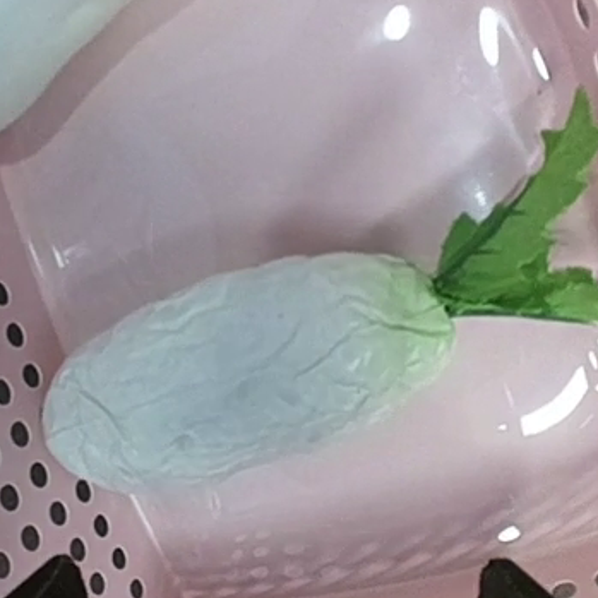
Input: Relative to the pink lattice basket at pixel (338, 84), is the gripper on the left side? (yes/no)
Output: Yes
Input: If we drive the gripper forward 0.24 m, do the fingertips go past the point where they'd be even with the pink lattice basket at pixel (338, 84)? (yes/no)
Output: Yes
